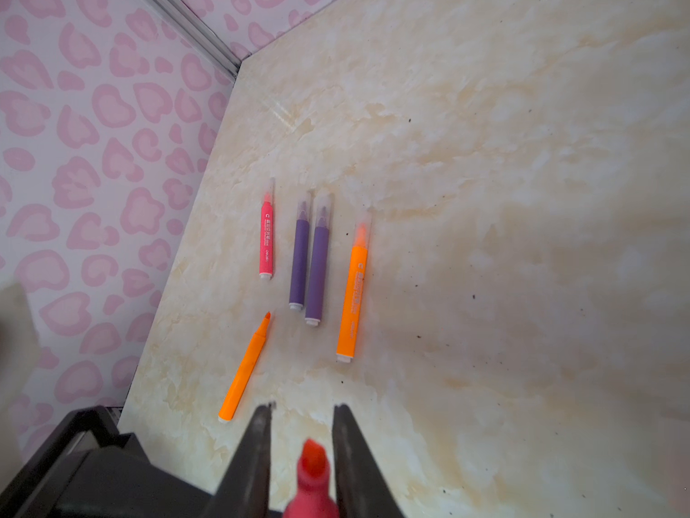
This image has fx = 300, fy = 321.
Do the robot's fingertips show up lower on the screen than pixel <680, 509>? No.
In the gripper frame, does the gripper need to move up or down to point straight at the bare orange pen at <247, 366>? It's down.
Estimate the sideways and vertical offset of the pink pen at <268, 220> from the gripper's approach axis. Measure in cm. The gripper should go 3.8 cm left and 6.1 cm down.
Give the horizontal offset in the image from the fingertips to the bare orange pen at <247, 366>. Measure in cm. Maybe 5.7 cm left.
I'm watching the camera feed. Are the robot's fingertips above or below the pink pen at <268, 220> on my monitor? In the photo, the robot's fingertips are below the pink pen at <268, 220>.
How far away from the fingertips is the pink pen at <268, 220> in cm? Approximately 32.1 cm.
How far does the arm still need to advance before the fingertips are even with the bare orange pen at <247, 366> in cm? 18.9 cm ahead.
